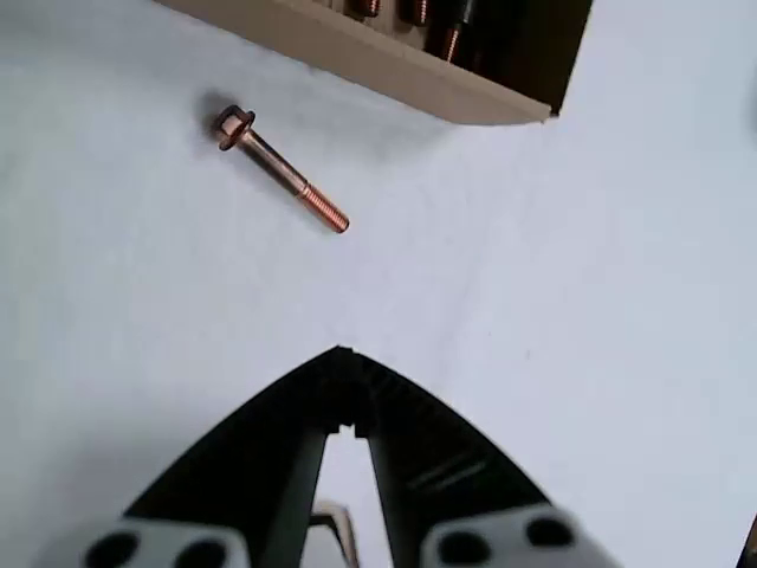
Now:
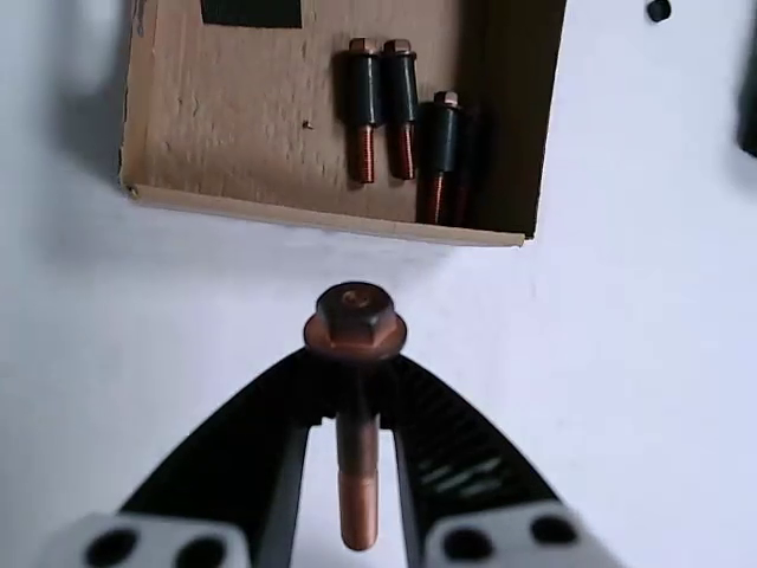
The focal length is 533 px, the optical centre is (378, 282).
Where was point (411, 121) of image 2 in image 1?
out of view
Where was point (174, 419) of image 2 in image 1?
[84, 258]
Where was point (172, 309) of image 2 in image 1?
[97, 117]
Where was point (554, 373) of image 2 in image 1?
[531, 294]
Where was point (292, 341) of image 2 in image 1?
[247, 194]
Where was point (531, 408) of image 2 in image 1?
[500, 328]
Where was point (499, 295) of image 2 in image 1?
[492, 195]
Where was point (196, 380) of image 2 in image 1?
[119, 215]
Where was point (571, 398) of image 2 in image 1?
[543, 325]
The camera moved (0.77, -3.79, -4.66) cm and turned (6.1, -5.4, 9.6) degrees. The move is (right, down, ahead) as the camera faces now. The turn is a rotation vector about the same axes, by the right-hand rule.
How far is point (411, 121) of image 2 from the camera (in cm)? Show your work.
Same point in image 1: out of view, so can't triangulate
Depth ≈ 29.8 cm
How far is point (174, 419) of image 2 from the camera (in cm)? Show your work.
Same point in image 1: (84, 258)
Lens distortion: small
With the camera's turn undone = (84, 258) rotated by (-6.1, 5.4, -9.6) degrees = (150, 358)
Shift in y = 358 - 419 = -61 px
Pixels from centre = 358 - 282 = 76 px
Depth = (focal length · move down - pixels from centre · move ahead) / shift = (533 · (-3.79) - 76 · (-4.66)) / (-61) = (-2020.07 - (-354.16)) / (-61) = -1665.91 / (-61) = 27.3 cm
